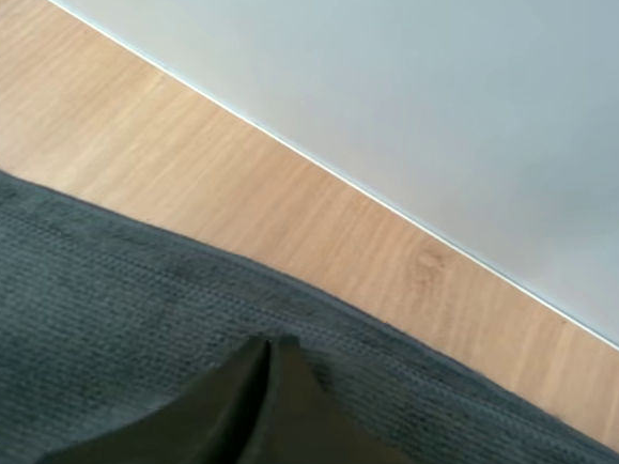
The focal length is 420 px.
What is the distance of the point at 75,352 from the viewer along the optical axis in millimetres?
125

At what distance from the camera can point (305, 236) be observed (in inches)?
5.63

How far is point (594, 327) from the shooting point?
13.2 centimetres

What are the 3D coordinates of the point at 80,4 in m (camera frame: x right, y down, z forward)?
(-0.094, -0.093, 0.173)

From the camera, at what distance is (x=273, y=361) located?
0.100 meters

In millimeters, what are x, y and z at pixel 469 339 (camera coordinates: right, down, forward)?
(52, 35, 131)

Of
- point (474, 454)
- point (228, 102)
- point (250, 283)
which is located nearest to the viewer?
point (474, 454)

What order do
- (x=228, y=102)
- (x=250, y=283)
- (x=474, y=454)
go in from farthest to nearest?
(x=228, y=102), (x=250, y=283), (x=474, y=454)

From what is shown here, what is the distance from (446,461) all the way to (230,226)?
0.098 m

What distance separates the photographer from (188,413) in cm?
6.9

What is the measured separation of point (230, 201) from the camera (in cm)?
14.7

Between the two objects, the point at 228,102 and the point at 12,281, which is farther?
the point at 228,102

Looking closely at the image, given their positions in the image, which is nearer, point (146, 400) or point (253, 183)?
point (146, 400)

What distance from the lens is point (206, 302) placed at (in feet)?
0.436

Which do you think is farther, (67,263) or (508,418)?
(67,263)

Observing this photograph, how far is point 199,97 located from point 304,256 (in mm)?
78

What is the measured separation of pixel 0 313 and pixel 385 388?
11.8cm

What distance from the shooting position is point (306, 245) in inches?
5.57

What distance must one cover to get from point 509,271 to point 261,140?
10.0 cm

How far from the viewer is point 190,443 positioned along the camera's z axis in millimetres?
58

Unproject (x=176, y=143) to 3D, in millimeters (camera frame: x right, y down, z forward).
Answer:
(-49, -33, 155)

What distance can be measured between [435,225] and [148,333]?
0.102 metres

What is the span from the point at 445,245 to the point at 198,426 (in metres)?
0.106
